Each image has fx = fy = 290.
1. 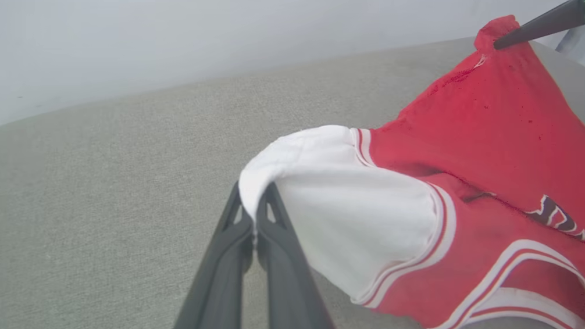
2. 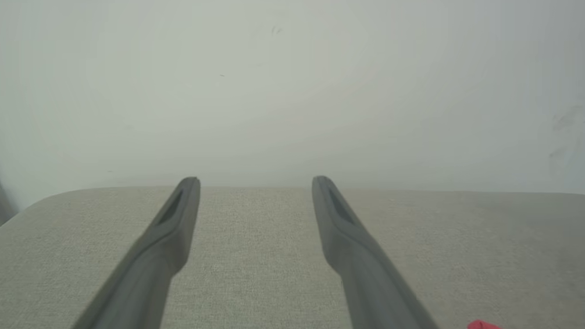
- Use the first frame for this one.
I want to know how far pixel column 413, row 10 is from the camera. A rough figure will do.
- Roughly 725mm.
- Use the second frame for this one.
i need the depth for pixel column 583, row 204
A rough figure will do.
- Roughly 529mm.
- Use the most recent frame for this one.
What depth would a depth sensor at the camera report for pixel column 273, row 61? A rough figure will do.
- Roughly 591mm.
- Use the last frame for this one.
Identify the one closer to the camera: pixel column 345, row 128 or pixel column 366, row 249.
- Pixel column 366, row 249.
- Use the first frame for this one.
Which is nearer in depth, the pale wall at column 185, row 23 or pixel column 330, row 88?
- Pixel column 330, row 88.
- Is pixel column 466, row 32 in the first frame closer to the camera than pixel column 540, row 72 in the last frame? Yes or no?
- No.
